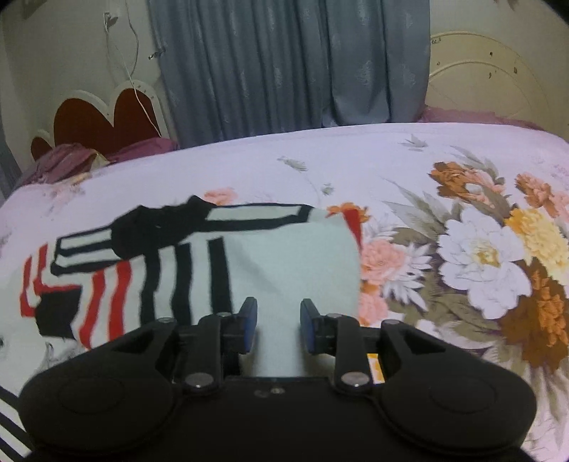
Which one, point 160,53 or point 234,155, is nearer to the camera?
point 234,155

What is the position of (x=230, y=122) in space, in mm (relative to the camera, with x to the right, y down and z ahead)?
(-311, -731, 1447)

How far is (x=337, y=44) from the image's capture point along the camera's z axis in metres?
1.10

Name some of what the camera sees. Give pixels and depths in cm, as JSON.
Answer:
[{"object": "small white garment", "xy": [284, 259], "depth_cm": 24.0}, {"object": "pale pink sheet", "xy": [445, 170], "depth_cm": 33.9}, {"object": "dark red scalloped headboard", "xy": [107, 117], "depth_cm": 137.2}, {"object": "grey-blue curtain", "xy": [292, 68], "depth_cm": 126.5}]

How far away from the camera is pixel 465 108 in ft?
4.29

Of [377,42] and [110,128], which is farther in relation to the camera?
[110,128]

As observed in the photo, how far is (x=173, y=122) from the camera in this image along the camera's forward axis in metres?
1.45

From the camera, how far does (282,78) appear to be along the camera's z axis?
130.1cm

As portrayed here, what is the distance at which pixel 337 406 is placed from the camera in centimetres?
5.0

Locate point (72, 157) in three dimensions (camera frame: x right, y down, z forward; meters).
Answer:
(-1.285, -0.533, 1.177)

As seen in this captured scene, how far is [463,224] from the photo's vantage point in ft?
0.84

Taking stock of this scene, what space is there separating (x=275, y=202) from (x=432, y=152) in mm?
290

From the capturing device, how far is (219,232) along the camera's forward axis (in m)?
0.29

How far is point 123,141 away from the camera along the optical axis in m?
1.48

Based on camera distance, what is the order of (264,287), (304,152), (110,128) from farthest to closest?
(110,128) → (304,152) → (264,287)

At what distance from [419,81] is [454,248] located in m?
1.47

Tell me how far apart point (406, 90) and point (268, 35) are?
2.757 feet

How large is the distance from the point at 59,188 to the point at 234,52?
3.865 ft
